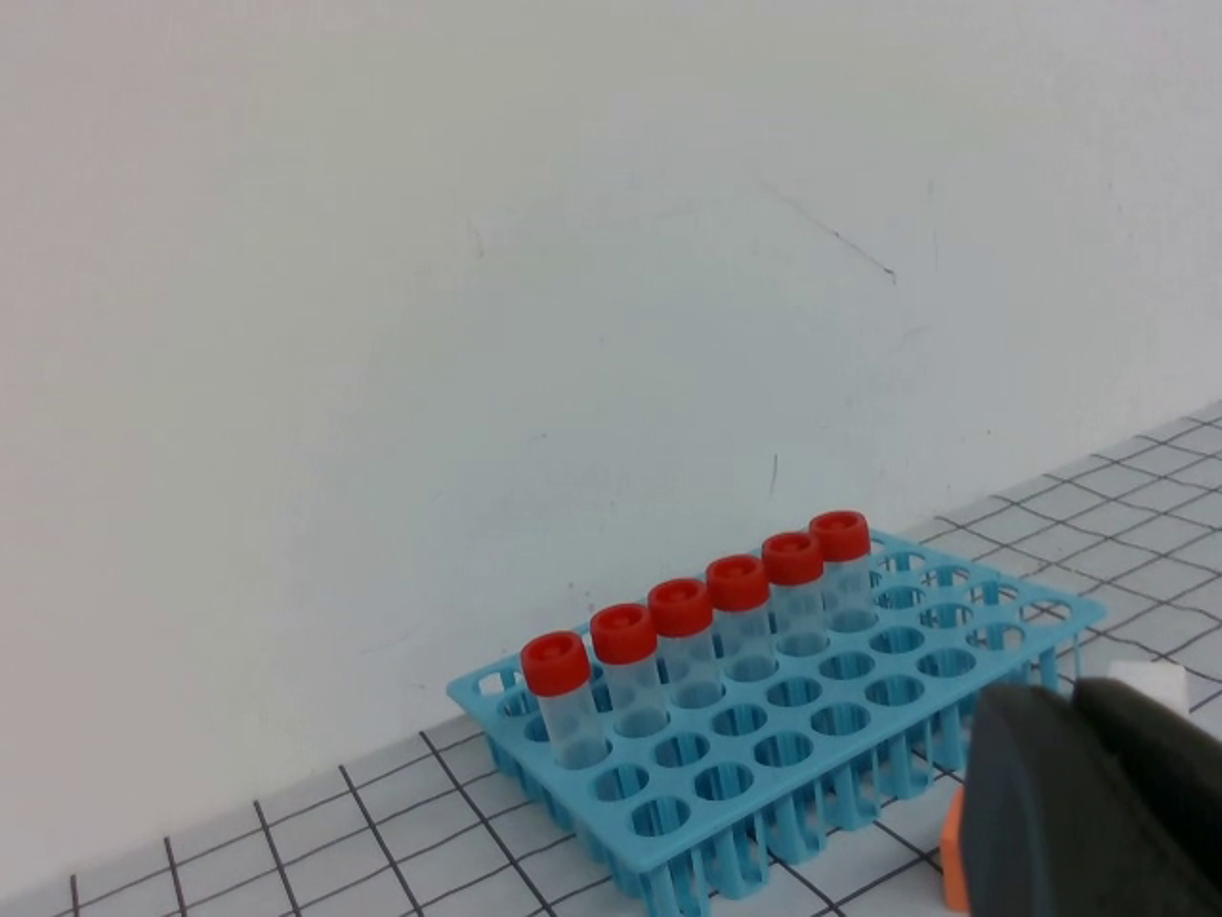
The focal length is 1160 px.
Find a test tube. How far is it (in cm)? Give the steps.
Position in the image: (554, 658)
Edge pixels: (545, 635), (588, 765)
Size in pixels = sqrt((588 - 545)^2 + (765 - 635)^2) = 137 px
True size ≈ 6.4 cm
Distance from the camera = focal length * true size / size in pixels = 1160 * 6.4 / 137 = 54.2 cm
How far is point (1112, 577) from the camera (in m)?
0.70
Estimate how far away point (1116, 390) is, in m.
0.88
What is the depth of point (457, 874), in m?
0.56
